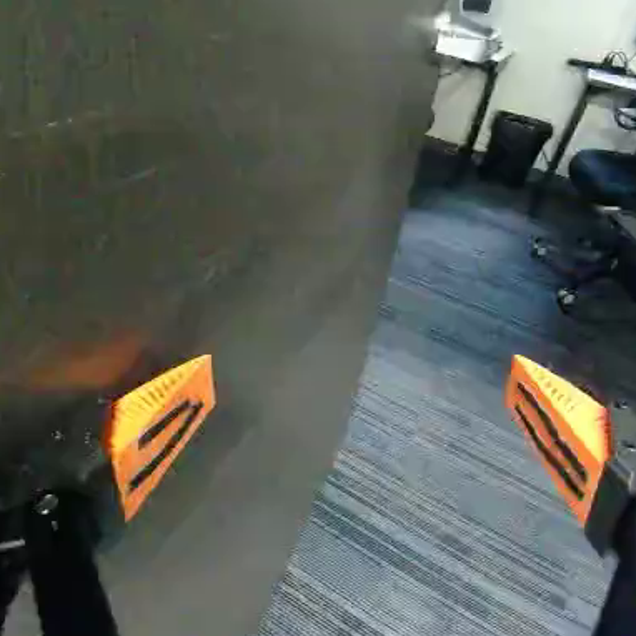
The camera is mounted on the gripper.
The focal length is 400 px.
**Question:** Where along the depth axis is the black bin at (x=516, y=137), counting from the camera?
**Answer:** Roughly 2474 millimeters.

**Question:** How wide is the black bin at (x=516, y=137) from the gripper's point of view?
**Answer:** Roughly 316 millimeters.

